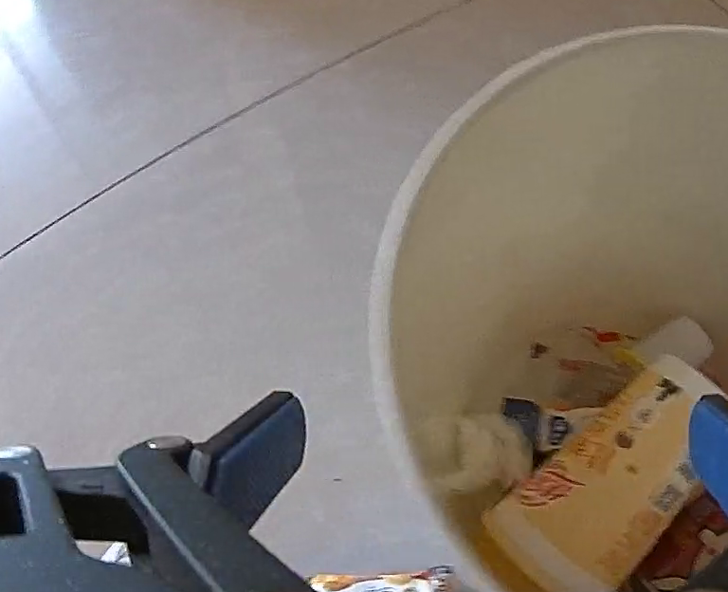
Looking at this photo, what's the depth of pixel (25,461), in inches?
3.8
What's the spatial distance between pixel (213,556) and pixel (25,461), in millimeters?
39
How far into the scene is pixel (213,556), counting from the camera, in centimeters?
7.7
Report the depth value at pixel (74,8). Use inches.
28.5
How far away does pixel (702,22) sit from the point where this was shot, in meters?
0.621
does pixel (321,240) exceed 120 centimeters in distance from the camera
no
